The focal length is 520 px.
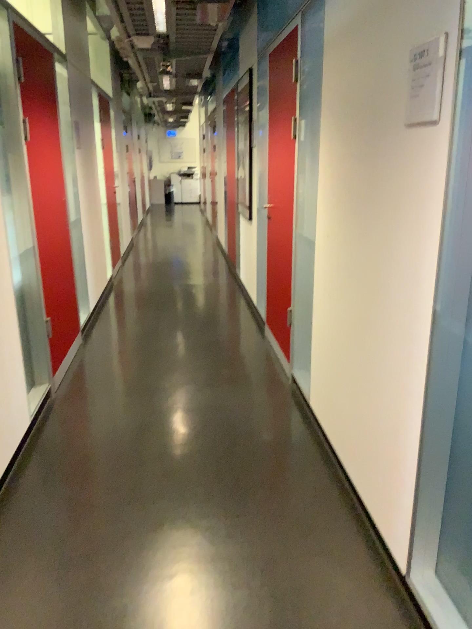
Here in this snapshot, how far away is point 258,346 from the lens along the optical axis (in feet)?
13.1

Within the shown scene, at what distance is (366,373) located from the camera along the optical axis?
2.04m

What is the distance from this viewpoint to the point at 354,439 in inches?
88.1

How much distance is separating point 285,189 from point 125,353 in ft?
5.48

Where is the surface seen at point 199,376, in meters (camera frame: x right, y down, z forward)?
(-0.24, 0.45, 3.48)

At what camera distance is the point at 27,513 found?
7.02 feet

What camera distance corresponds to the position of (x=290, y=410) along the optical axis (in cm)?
297

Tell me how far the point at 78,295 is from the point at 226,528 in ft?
8.25

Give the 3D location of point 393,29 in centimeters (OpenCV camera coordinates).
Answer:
(50, -88, 167)

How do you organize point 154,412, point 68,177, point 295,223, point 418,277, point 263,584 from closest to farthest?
point 418,277
point 263,584
point 154,412
point 295,223
point 68,177

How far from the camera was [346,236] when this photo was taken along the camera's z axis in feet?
7.34

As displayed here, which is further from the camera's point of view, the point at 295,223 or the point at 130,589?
the point at 295,223

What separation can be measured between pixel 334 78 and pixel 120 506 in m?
2.03

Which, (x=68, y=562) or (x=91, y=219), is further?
(x=91, y=219)

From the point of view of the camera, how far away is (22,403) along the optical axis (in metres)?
2.43

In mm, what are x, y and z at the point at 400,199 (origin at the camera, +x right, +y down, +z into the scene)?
(525, -344, 1661)

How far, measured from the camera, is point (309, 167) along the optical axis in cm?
293

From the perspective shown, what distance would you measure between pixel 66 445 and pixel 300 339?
1.46 meters

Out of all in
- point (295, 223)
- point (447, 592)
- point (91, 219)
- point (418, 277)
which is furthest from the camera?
point (91, 219)

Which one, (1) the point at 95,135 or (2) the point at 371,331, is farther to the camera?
(1) the point at 95,135

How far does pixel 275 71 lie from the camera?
362cm

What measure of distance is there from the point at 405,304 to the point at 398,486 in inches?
24.0

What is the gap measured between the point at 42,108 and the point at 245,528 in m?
2.60
